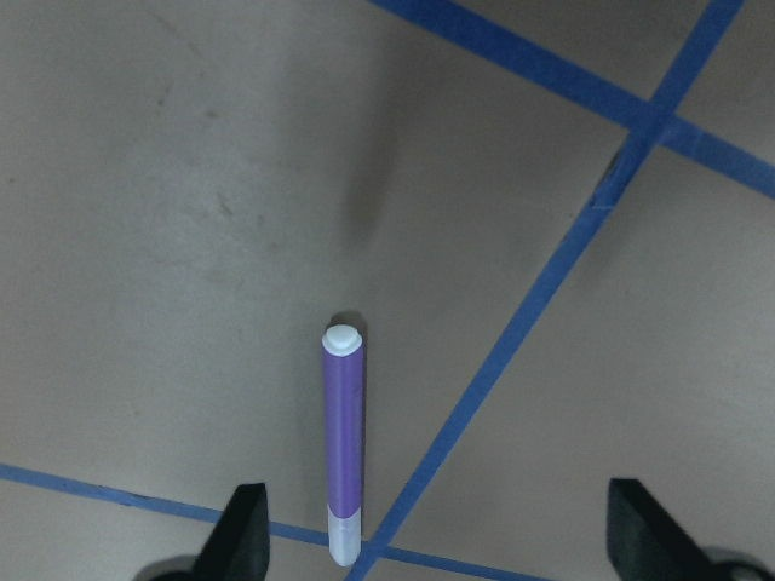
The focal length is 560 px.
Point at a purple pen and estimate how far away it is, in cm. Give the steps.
Position in the image: (343, 344)
Opposite edges: (327, 445), (361, 444)
Span in the image = sqrt((361 - 327)^2 + (445 - 444)^2) = 34 px
Real span: about 1.4 cm
Depth = focal length * real span / span in the image = 560 * 1.4 / 34 = 23.1 cm
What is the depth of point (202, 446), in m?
0.25
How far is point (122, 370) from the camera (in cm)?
22.3
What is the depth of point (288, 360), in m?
0.23
